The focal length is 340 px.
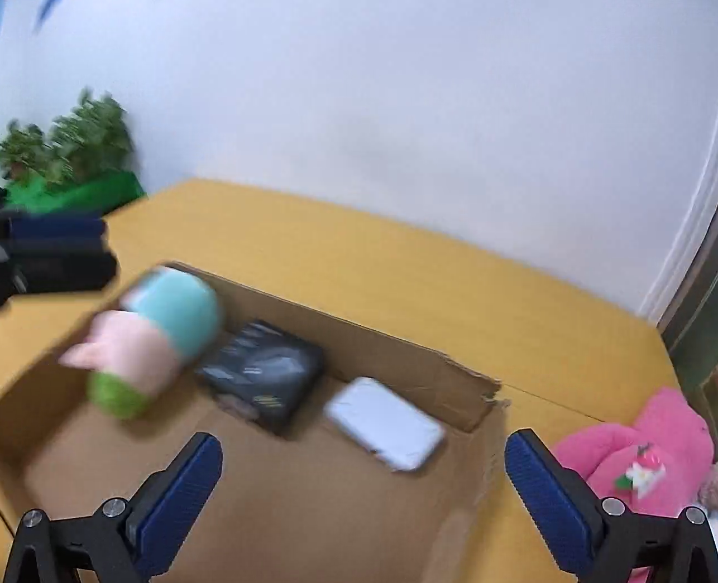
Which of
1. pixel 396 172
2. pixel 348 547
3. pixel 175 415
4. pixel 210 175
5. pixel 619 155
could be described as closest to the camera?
pixel 348 547

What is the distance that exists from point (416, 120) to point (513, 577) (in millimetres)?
739

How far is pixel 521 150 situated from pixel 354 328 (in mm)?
504

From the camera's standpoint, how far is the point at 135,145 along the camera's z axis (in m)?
0.94

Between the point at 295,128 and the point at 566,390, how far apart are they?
2.490 feet

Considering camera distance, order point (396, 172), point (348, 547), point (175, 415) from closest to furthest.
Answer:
point (348, 547) < point (175, 415) < point (396, 172)

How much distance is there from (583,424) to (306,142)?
773 millimetres

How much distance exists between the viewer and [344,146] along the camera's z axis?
2.338 feet

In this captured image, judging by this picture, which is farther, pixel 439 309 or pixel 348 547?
pixel 439 309

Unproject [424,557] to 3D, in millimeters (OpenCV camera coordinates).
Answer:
(58, 231, 229)

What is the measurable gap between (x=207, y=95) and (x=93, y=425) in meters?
0.84

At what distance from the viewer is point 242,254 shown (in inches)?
23.64

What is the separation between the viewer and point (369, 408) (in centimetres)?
33.1

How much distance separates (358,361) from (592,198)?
0.57 m

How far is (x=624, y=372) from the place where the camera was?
46.8 cm

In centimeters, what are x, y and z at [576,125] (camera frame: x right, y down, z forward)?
(40.2, -32.7, 49.5)

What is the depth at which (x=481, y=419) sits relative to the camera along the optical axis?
314 millimetres

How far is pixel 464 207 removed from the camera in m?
0.68

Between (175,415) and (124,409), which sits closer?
(124,409)

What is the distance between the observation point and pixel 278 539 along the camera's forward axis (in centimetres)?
23.1

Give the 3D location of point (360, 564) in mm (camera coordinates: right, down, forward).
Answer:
(0, 229, 221)

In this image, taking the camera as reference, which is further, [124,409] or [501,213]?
[501,213]

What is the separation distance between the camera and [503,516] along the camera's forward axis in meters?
0.27
